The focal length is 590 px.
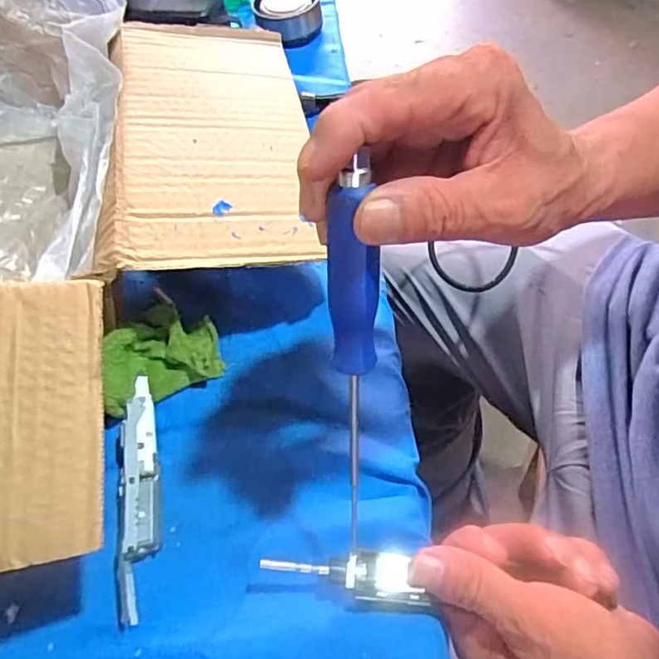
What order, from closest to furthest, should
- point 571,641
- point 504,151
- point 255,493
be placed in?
point 504,151
point 571,641
point 255,493

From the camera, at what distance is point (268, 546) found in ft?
1.056

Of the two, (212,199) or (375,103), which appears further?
(212,199)

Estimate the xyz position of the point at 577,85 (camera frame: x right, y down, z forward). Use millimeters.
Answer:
(614, -605, 1340)

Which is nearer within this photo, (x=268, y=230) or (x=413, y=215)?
(x=413, y=215)

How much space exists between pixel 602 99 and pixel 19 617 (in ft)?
4.682

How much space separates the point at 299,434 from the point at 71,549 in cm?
12.2

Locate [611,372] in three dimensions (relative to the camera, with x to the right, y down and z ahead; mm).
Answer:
(204, 30, 414)

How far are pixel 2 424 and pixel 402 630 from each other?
0.204m

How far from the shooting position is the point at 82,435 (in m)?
0.282

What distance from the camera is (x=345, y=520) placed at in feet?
1.047

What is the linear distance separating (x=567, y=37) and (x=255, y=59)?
1.387 metres

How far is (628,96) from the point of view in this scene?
4.237ft

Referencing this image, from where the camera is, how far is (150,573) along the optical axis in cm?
32.5

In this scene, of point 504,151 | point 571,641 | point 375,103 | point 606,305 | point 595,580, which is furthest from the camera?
point 606,305

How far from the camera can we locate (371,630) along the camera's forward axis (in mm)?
298

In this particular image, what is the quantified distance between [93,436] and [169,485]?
7.5 cm

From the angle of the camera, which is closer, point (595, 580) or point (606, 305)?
point (595, 580)

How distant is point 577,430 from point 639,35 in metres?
1.474

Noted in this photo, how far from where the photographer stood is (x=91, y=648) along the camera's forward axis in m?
0.311

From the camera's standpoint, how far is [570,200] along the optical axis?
0.223m

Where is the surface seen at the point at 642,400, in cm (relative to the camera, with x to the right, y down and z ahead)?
(20.6, 4.5, 37.7)

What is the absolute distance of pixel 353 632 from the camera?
0.978 ft
